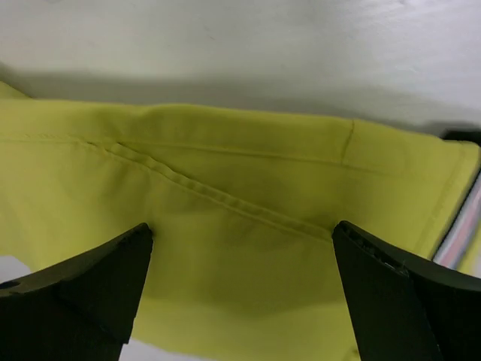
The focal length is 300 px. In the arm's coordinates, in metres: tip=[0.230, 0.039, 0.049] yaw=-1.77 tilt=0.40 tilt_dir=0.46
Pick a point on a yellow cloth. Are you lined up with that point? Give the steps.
Yellow cloth: at (243, 193)
Spot straight below the gripper: (241, 225)
Offset right in the image ≈ -0.001 m
Offset up in the image ≈ 0.015 m
Image right, in the arm's axes = (cos(yaw), sin(yaw)) = (cos(-1.77), sin(-1.77)) = (-0.198, -0.980)
Image up, in the arm's axes = (-sin(yaw), cos(yaw)) = (0.980, -0.198)
Move = offset right · image right + offset up · image up = -0.001 · (-0.198, -0.980) + 0.015 · (0.980, -0.198) = (0.015, -0.002) m
Target = tip + move = (0.230, 0.039) + (0.015, -0.002) = (0.245, 0.037) m
Distance to move = √(0.015² + (-0.002)²) = 0.015 m
Lined up (within 0.02 m)? 0.015 < 0.02, so yes
